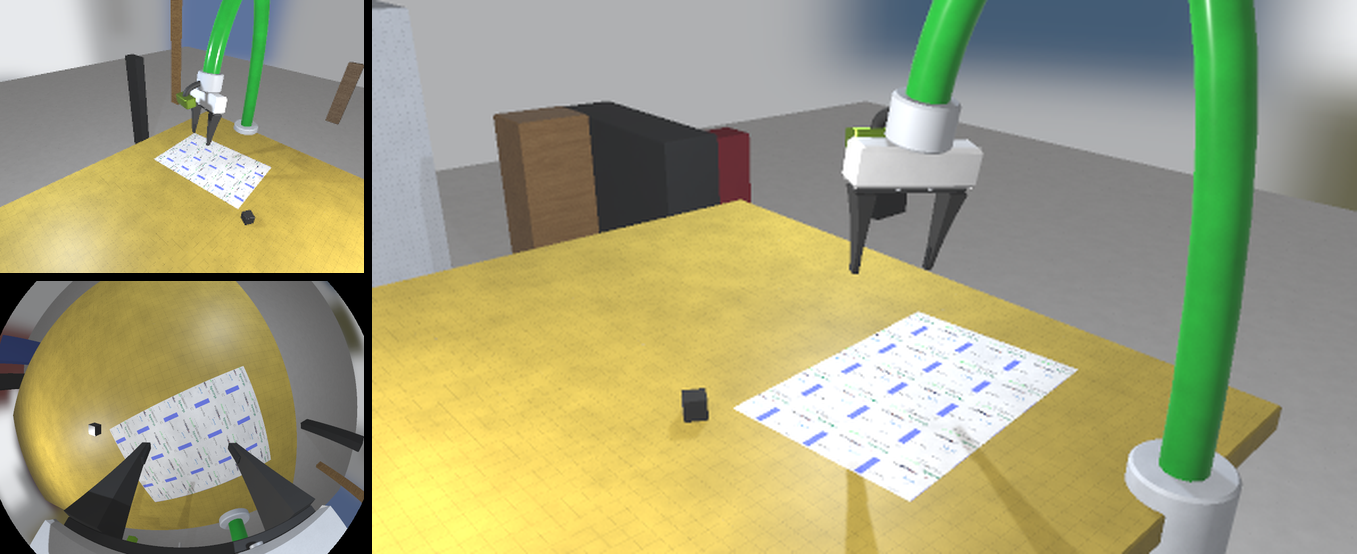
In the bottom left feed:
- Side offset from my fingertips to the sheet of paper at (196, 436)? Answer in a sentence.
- The TCP must translate sideways to align with the sheet of paper at (196, 436), by 0.8 inches to the right.
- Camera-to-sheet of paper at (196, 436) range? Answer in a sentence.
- The distance from the camera to the sheet of paper at (196, 436) is 8.8 inches.
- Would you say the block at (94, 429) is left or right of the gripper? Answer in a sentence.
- The block at (94, 429) lies to the gripper's left.
